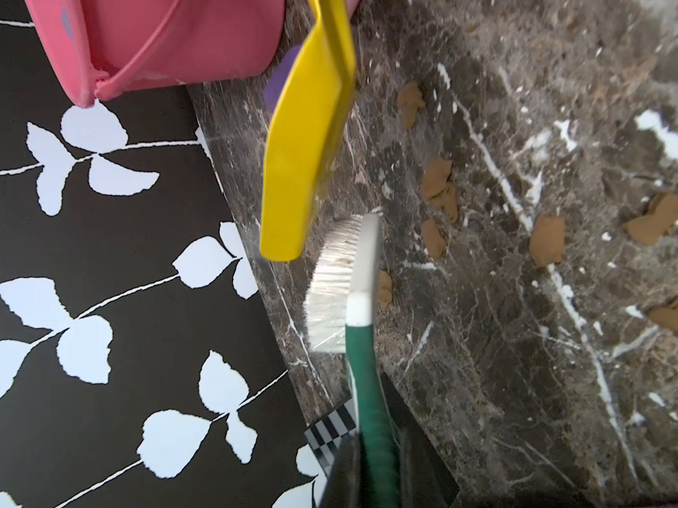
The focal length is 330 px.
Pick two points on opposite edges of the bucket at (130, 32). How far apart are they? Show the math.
Physical size ≈ 22.5 cm
Edge pixels: (41, 41), (278, 41)
Size in the image = 278 − 41 = 237 px
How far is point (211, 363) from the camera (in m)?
0.569
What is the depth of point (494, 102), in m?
0.216
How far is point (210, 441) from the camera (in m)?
0.555
